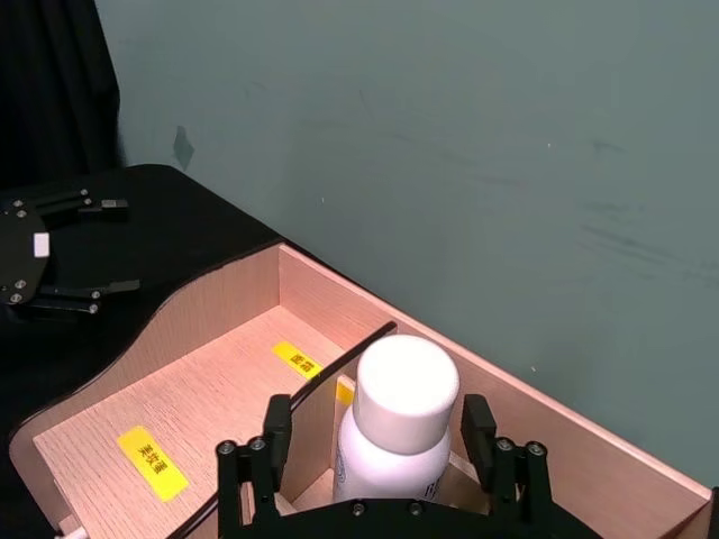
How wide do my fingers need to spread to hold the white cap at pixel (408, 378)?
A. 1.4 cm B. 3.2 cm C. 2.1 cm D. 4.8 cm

B

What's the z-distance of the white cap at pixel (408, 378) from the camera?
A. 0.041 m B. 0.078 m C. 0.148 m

C

